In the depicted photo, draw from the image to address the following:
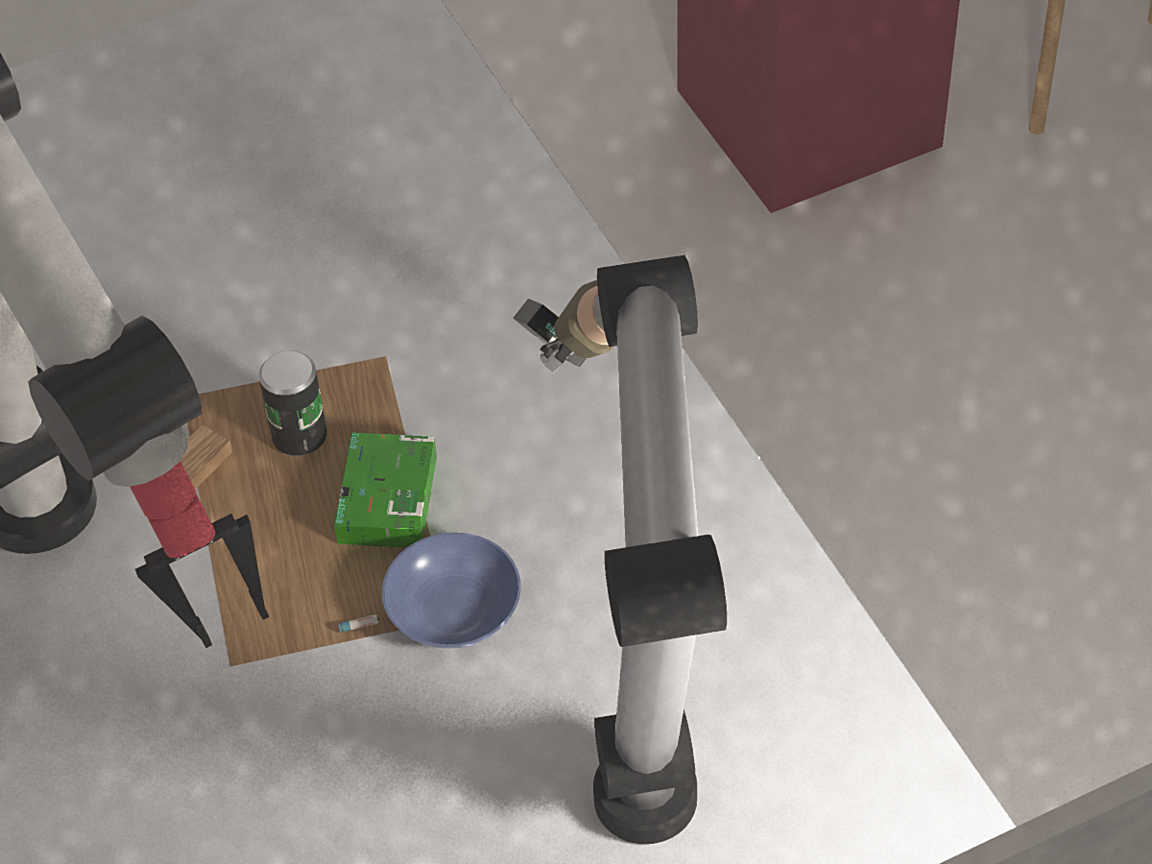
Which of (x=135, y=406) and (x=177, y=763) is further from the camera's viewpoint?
(x=177, y=763)

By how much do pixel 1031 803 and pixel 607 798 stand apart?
1.171 metres

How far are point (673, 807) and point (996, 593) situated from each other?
52.88 inches

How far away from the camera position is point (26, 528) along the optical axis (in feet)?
9.110

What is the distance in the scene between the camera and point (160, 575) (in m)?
2.268

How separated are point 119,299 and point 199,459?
0.307 m

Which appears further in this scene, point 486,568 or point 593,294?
point 486,568

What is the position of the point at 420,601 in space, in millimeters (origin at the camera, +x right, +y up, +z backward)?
(-175, -191, -2732)

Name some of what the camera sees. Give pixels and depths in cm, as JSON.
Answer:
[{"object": "battery", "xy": [358, 623], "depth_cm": 270.9}, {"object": "bowl", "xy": [451, 589], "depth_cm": 274.1}]

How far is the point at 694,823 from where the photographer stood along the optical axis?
254.8 cm

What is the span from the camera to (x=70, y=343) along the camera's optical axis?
2142 mm

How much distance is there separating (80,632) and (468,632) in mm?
438

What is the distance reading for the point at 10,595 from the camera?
276.1cm

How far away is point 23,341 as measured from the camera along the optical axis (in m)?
2.538

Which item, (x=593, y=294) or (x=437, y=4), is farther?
(x=437, y=4)

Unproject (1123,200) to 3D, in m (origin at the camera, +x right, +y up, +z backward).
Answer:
(0.960, 0.406, -4.253)

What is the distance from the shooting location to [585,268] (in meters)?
3.048

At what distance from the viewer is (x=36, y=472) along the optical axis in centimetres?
273.5
